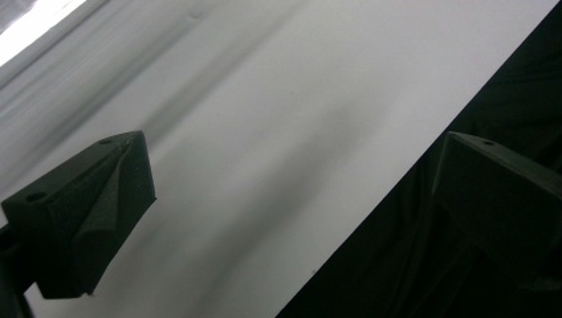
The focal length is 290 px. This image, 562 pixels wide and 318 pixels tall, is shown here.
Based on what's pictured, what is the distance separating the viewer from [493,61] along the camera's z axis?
21.0 centimetres

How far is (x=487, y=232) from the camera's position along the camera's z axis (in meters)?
0.076

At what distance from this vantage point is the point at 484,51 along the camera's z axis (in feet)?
0.680

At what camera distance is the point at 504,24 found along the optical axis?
0.724ft

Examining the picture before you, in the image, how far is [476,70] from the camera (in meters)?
0.202
